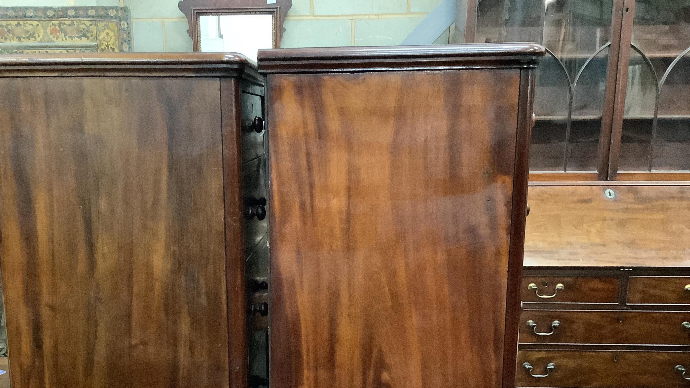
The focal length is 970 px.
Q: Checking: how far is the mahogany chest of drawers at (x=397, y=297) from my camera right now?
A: 138.0 centimetres
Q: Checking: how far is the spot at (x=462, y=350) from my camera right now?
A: 138.6 centimetres
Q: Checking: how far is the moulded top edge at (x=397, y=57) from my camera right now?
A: 130.6 centimetres
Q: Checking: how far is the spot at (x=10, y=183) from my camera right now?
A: 138.7 centimetres
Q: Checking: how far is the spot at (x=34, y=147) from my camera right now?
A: 137.5 centimetres
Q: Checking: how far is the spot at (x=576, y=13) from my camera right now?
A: 274.8 centimetres
